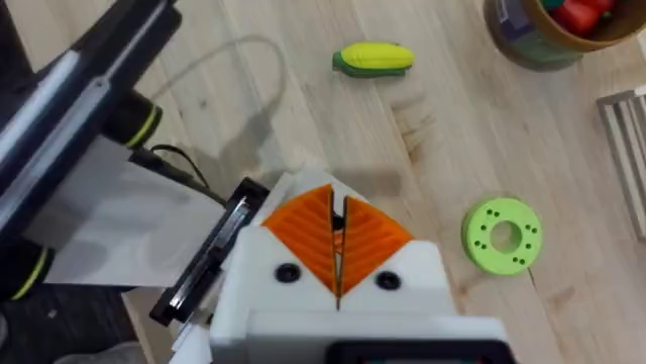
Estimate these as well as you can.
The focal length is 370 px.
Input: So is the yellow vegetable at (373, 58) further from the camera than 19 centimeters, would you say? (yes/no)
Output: Yes.
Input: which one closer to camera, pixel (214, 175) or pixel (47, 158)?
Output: Pixel (47, 158).
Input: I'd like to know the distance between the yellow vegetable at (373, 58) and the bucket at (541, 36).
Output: About 16.6 centimeters.
